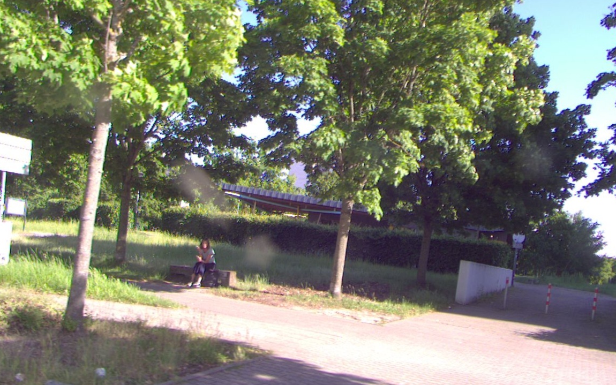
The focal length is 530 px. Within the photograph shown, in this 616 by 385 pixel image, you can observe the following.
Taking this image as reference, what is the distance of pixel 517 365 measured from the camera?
7583 mm

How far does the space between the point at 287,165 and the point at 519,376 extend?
8.47 m

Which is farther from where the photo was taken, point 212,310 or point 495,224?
point 495,224

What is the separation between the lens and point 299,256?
92.1ft

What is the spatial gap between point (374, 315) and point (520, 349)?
145 inches

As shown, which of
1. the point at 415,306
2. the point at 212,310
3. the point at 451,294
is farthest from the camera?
the point at 451,294

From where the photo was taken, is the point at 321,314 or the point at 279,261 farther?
the point at 279,261

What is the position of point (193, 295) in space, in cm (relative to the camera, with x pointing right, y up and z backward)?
(-256, -222, -1172)

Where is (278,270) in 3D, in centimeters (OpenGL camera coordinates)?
(-120, -305, -2110)

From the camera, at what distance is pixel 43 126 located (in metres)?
13.3

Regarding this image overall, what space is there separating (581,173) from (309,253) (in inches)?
611

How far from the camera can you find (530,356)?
8.45 m

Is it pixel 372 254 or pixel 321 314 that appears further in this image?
pixel 372 254

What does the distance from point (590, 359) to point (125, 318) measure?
25.5 ft

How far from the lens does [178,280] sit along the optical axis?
14815 millimetres

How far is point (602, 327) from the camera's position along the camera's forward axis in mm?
13398

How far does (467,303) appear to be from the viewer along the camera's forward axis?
55.7 ft

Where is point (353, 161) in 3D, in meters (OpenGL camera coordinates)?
(0.95, 0.60, -11.10)

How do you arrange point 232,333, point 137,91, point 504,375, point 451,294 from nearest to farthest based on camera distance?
point 137,91
point 504,375
point 232,333
point 451,294

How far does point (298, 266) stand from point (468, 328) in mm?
11843

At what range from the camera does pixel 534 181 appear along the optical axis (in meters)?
18.0

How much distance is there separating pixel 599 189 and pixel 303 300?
9678 millimetres

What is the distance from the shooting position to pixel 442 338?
9.56m
